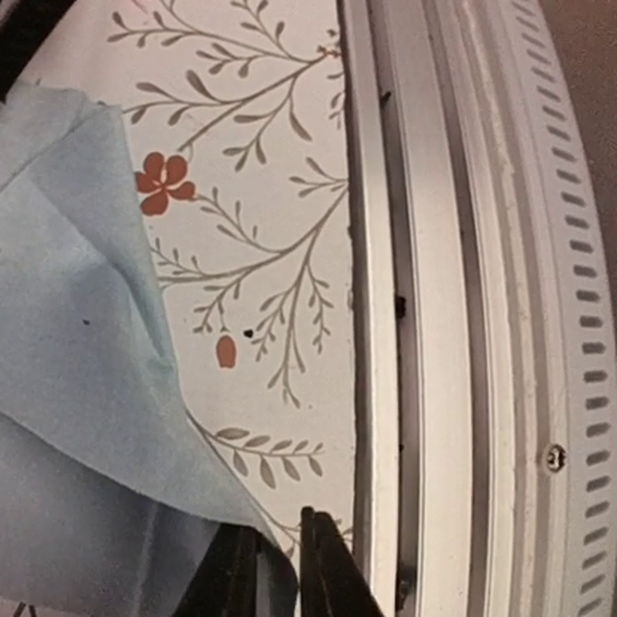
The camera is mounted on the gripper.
* **offset to the metal rail at [432, 295], gripper frame:** Right 49 millimeters, up 13 millimeters and forward 77 millimeters.
* **fingertip line-up move for the blue cloth at [14, 370]:** Left 64 millimeters and up 19 millimeters.
* **TCP advance needed to reach the blue cloth at [14, 370]:** 27 millimeters.
